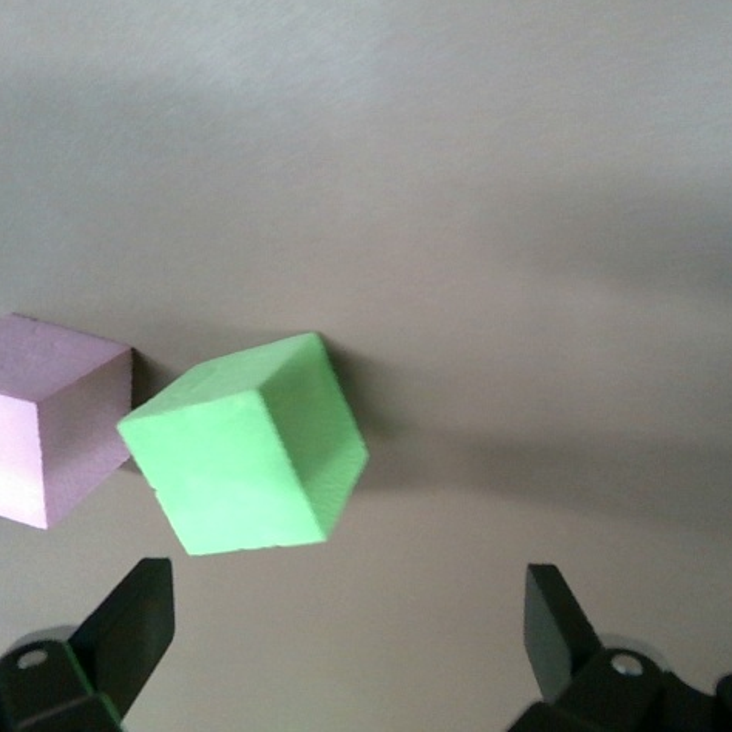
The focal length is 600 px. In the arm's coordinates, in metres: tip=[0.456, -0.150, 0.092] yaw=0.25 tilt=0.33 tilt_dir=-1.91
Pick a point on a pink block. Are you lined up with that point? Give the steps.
Pink block: at (10, 406)
Going straight down, the gripper lands at: (406, 431)
Offset right in the image: about -0.136 m
Offset up in the image: about 0.029 m
Image right, in the arm's axes = (cos(yaw), sin(yaw)) = (cos(0.25), sin(0.25)) = (0.969, 0.247)
Image up, in the arm's axes = (-sin(yaw), cos(yaw)) = (-0.247, 0.969)
Move = offset right * image right + offset up * image up = -0.136 * (0.969, 0.247) + 0.029 * (-0.247, 0.969) = (-0.139, -0.005) m
New position = tip + move = (0.456, -0.150) + (-0.139, -0.005) = (0.317, -0.155) m
Distance to move = sqrt((-0.139)^2 + (-0.005)^2) = 0.139 m
Lined up (within 0.02 m)? 0.139 >= 0.02, so no
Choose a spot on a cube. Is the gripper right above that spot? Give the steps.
Cube: at (250, 454)
Going straight down, the gripper lands at: (406, 431)
Offset right in the image: about -0.043 m
Offset up in the image: about 0.018 m, ignoring height (the point only appears below the landing spot because of the viewpoint)
Image right, in the arm's axes = (cos(yaw), sin(yaw)) = (cos(0.25), sin(0.25)) = (0.969, 0.247)
Image up, in the arm's axes = (-sin(yaw), cos(yaw)) = (-0.247, 0.969)
Move = offset right * image right + offset up * image up = -0.043 * (0.969, 0.247) + 0.018 * (-0.247, 0.969) = (-0.046, 0.007) m
New position = tip + move = (0.456, -0.150) + (-0.046, 0.007) = (0.410, -0.143) m
Distance to move = sqrt((-0.046)^2 + 0.007^2) = 0.047 m
Lined up (within 0.02 m)? 0.047 >= 0.02, so no
